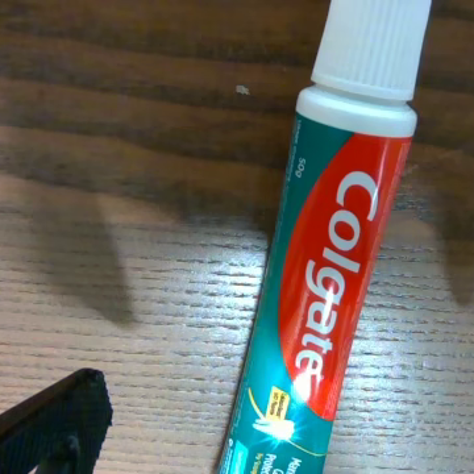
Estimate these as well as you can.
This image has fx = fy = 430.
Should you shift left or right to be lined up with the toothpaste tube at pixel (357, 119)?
Looks like right.
